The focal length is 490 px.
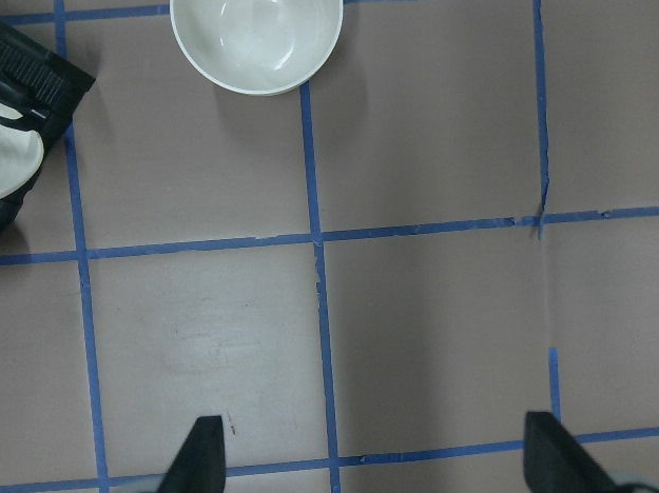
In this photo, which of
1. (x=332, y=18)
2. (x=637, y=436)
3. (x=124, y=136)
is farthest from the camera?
(x=637, y=436)

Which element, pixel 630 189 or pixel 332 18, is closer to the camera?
pixel 332 18

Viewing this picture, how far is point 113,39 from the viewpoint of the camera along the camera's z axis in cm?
48.8

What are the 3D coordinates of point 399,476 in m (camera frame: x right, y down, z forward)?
(0.074, 0.245, 0.519)

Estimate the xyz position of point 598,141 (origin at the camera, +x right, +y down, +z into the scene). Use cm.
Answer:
(28.0, -10.9, 50.7)

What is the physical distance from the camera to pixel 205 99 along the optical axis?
49.4 centimetres

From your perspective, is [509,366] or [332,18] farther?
[509,366]

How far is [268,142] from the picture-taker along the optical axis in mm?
498

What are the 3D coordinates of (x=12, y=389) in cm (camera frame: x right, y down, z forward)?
(-32.6, 14.7, 50.2)

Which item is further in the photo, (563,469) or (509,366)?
(509,366)

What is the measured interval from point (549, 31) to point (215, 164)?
369 millimetres

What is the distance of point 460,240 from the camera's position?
50.8cm

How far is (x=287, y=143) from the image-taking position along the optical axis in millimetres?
498

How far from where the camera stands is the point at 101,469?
1.669 ft

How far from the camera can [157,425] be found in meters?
0.51

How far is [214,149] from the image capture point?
496 millimetres

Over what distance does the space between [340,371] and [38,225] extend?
34.1 centimetres

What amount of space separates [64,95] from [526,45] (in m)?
0.46

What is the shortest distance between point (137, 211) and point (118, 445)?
24.4 cm

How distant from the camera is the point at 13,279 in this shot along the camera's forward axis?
496 millimetres

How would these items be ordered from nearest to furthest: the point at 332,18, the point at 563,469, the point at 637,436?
the point at 563,469
the point at 332,18
the point at 637,436

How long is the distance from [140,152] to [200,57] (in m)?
0.12

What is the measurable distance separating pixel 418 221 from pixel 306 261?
0.12 metres
